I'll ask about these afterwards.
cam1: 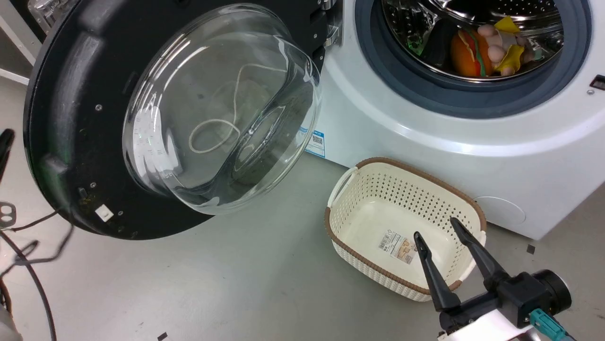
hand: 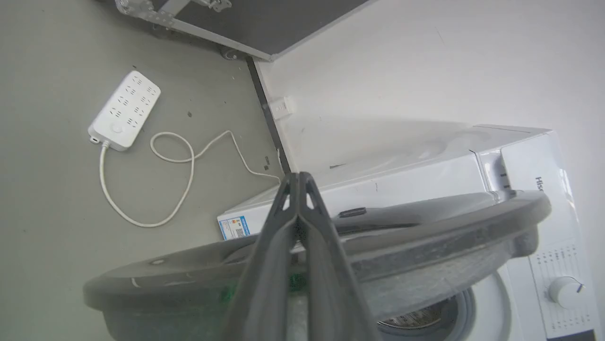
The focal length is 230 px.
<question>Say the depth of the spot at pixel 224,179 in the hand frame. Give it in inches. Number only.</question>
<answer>33.8</answer>
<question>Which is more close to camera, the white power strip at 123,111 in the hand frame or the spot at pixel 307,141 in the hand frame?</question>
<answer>white power strip at 123,111 in the hand frame</answer>
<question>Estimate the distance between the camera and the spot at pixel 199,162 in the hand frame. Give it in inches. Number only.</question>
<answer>31.1</answer>
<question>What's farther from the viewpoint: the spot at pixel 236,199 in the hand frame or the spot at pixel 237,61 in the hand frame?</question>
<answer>spot at pixel 237,61 in the hand frame</answer>
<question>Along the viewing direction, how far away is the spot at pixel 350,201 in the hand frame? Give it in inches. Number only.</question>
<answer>23.6</answer>
